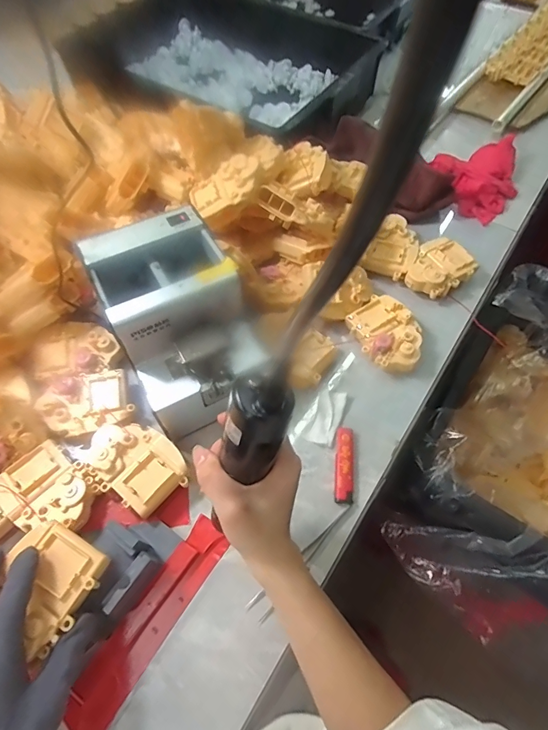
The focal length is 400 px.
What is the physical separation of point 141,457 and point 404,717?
295mm

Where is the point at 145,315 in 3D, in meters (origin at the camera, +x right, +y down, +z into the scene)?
(-0.115, -0.045, 0.362)

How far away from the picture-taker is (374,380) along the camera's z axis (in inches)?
18.77

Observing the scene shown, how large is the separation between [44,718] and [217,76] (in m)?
0.989

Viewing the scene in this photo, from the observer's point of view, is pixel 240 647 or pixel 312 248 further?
pixel 312 248

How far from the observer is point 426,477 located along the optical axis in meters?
0.478

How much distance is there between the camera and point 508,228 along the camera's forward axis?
0.609m

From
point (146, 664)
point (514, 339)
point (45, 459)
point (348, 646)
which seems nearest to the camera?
point (348, 646)

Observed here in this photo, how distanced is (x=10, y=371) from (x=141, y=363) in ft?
0.575

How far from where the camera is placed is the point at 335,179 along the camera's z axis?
1.865ft

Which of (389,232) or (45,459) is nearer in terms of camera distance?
(45,459)

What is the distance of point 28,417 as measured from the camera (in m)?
0.412

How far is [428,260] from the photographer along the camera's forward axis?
533 mm

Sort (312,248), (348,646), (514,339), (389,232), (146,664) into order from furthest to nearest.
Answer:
(514,339) → (389,232) → (312,248) → (146,664) → (348,646)

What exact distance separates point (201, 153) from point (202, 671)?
0.571 meters

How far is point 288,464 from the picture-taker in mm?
280

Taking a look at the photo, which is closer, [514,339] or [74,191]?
[74,191]

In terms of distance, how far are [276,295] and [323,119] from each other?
12.64 inches

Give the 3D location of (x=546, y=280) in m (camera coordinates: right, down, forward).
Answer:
(0.427, -0.132, 0.633)

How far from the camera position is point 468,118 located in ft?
2.497

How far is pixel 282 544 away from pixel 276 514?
23 mm

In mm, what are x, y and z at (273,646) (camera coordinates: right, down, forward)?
(0, 244, 350)

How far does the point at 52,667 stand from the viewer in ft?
0.916
